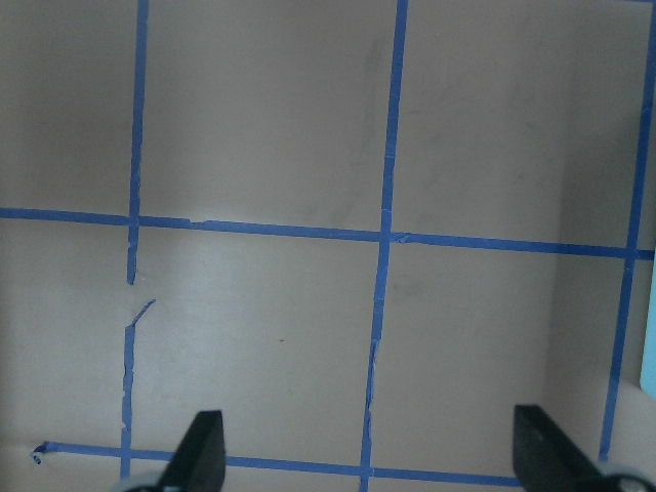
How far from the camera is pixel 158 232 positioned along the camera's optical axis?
0.464 meters

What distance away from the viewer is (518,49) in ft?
1.454

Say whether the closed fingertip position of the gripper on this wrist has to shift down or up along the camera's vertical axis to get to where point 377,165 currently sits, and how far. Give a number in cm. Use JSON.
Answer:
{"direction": "up", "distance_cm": 13.4}

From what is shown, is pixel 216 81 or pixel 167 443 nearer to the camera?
pixel 216 81

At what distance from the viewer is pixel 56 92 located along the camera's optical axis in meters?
0.453

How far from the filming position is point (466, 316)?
0.467 m

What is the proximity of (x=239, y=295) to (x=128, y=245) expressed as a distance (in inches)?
4.69

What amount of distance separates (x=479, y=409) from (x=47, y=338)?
44.0 centimetres

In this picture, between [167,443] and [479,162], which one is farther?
[167,443]

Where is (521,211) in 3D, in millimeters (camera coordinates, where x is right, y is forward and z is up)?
(180, 457, 30)

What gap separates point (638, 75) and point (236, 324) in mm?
453

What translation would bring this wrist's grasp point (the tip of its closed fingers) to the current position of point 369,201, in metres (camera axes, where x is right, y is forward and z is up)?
(0.023, 0.299, 0.100)

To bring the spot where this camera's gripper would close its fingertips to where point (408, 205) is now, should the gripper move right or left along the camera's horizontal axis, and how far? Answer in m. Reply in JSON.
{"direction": "right", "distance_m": 0.061}

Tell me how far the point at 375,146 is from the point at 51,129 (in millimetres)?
313

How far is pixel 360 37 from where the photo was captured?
444mm

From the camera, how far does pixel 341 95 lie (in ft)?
1.475

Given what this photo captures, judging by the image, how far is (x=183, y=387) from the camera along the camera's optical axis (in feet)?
1.568

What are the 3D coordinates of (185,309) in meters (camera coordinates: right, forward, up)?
(-0.148, 0.471, -0.066)

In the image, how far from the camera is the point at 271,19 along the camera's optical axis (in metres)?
0.444

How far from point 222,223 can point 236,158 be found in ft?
0.213

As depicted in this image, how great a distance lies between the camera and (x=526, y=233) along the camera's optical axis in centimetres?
45.9

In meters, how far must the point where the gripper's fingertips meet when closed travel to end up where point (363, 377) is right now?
0.324

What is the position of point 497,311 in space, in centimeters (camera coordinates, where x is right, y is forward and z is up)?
(16.1, 46.6, -6.7)

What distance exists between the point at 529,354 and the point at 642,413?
0.431 ft
